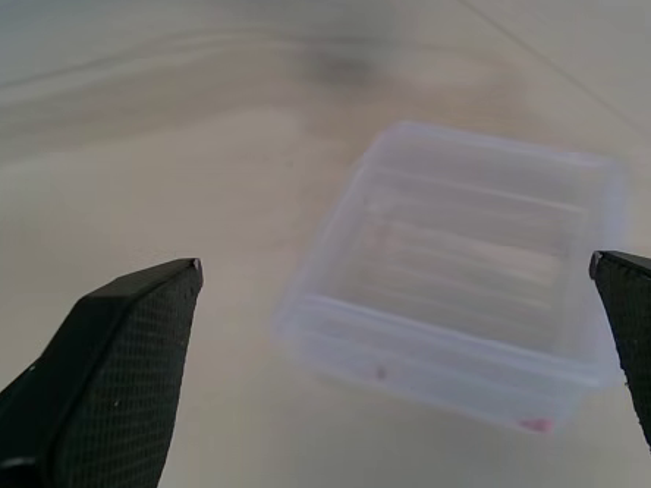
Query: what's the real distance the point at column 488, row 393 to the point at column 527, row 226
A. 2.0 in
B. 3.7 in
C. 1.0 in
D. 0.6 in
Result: B. 3.7 in
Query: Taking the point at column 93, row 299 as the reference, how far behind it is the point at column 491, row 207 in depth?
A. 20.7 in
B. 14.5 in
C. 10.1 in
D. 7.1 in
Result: D. 7.1 in
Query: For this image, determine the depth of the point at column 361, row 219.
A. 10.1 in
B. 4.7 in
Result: A. 10.1 in
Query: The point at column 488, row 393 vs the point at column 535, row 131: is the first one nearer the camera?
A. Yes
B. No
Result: A. Yes
